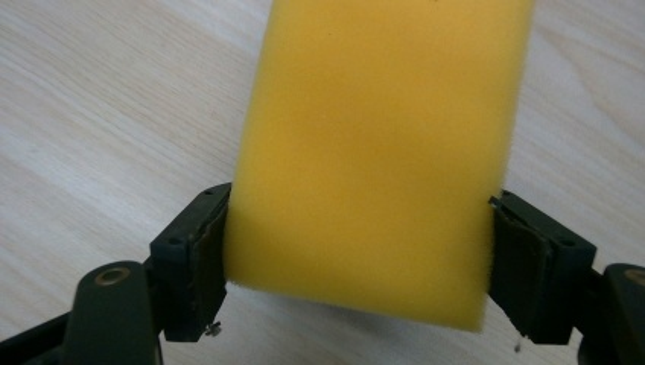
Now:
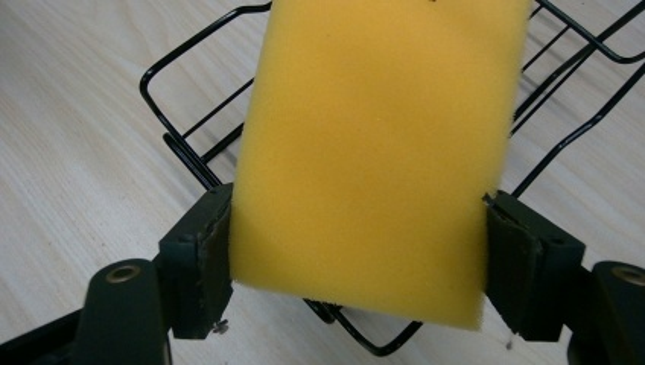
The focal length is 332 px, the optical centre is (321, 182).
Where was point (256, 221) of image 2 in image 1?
moved
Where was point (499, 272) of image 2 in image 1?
on the gripper
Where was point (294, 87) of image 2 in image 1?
moved
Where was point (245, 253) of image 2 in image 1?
moved
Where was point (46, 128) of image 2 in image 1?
out of view
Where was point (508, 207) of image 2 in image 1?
on the gripper
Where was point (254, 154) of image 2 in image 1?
moved
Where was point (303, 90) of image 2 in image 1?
moved
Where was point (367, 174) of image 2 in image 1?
moved
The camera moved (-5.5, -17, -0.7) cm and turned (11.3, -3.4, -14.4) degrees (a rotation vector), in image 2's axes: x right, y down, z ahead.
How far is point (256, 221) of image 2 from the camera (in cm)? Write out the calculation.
In image 1: it moved, so can't triangulate
Depth ≈ 8.7 cm
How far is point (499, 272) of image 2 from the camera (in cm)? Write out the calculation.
In image 1: it moves with the camera, so can't triangulate
Depth ≈ 8.1 cm
